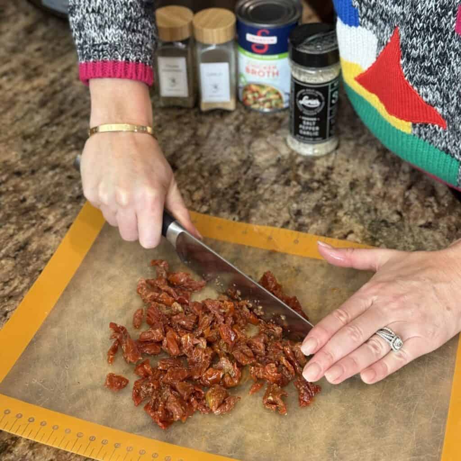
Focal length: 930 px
Query: Can I get the width of the pile of chopped tomato at column 205, row 350 in inches?
Result: 7.1 inches
Query: Wider than 0.8 inches? I mean the glass spice jar at column 313, row 89.
Result: yep
Query: The black shaker cap at column 314, row 45 — how wide is it in reality in inches?
Result: 2.0 inches
